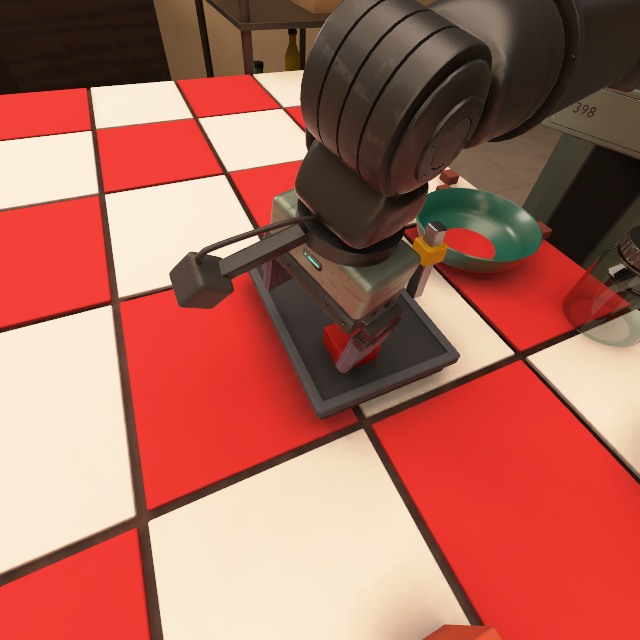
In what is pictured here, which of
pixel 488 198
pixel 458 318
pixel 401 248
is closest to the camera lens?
pixel 401 248

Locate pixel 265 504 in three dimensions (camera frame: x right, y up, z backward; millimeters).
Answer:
(-44, -149, -286)

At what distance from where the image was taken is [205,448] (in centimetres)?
31.4

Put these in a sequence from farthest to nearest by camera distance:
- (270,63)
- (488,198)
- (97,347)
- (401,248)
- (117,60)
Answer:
(270,63) → (117,60) → (488,198) → (97,347) → (401,248)

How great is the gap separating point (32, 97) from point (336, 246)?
985 mm

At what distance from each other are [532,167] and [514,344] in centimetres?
248.7

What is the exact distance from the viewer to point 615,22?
21.6 centimetres

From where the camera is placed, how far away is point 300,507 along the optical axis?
0.286 meters

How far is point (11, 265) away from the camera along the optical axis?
449 mm

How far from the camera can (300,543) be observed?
270 millimetres

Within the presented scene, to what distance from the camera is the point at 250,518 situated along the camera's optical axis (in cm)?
27.9

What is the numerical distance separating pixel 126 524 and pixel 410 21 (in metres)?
0.361

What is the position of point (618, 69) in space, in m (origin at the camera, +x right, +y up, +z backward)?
(0.234, 0.196, -0.278)

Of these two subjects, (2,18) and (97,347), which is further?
(2,18)

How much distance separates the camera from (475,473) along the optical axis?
31.0 centimetres

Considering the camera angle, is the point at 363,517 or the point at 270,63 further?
the point at 270,63

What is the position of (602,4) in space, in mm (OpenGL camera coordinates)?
(156, 174, -196)

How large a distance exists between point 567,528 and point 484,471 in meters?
0.070

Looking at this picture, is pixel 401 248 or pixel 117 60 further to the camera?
pixel 117 60

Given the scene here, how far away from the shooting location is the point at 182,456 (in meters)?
0.309

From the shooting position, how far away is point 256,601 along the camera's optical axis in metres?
0.247

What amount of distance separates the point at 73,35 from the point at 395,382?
1.518 metres

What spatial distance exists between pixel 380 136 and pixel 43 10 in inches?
59.97
